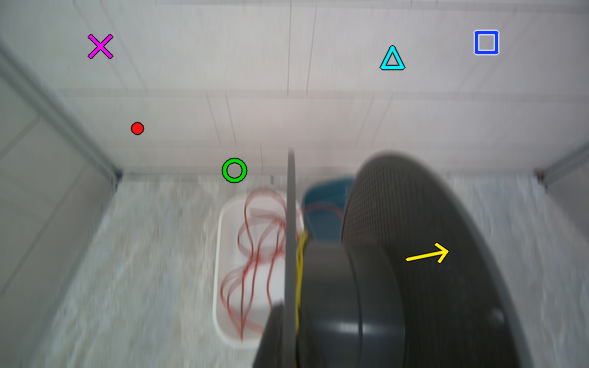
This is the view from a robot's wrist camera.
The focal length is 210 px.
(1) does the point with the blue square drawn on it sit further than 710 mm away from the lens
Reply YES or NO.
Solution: NO
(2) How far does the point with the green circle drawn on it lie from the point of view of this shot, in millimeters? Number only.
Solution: 562
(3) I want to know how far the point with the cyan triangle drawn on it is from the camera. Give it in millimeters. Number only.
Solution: 355
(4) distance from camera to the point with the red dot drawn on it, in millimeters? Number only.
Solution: 462
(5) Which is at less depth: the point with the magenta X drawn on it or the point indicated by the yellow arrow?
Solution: point indicated by the yellow arrow
